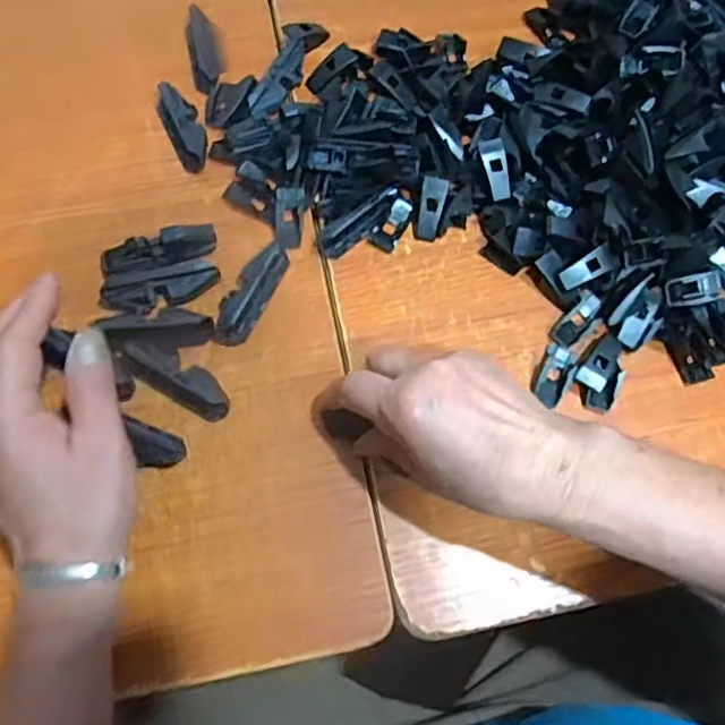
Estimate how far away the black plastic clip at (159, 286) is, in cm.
41.5
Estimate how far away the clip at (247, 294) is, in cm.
42.1
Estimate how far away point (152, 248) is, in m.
0.418
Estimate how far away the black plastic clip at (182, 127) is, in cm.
46.9
